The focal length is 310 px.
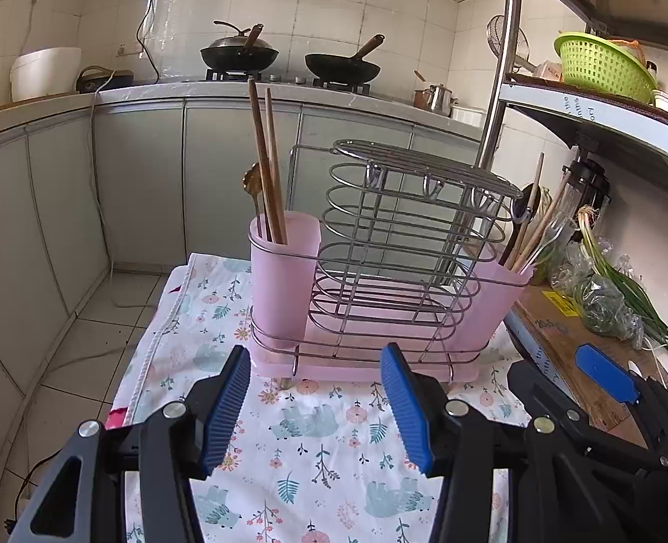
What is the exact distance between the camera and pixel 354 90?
3.618 feet

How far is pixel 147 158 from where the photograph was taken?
877mm

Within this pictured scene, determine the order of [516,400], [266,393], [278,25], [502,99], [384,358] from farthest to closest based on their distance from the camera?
[278,25] > [502,99] > [516,400] > [266,393] > [384,358]

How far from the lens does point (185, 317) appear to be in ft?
1.144

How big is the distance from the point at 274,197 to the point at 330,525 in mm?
261

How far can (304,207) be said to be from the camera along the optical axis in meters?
1.084

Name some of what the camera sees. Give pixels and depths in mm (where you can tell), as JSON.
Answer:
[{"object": "gold spoon", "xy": [250, 183], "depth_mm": 228}, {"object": "floral cloth", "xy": [320, 457], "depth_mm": 247}, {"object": "wire utensil rack", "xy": [399, 253]}]

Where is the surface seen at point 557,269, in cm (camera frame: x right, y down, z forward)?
(47.7, -0.5, 53.0)

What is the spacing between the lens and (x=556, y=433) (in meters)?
0.063

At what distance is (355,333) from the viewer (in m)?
0.313

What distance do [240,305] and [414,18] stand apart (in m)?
1.653

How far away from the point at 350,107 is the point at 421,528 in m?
1.041

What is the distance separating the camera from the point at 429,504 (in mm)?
211

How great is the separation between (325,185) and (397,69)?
0.858 meters

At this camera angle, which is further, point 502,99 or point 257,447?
point 502,99

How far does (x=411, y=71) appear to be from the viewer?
131.4 cm

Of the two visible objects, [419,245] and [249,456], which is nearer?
[249,456]

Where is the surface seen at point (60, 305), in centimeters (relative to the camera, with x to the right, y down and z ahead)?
(-89.8, 11.1, 70.6)
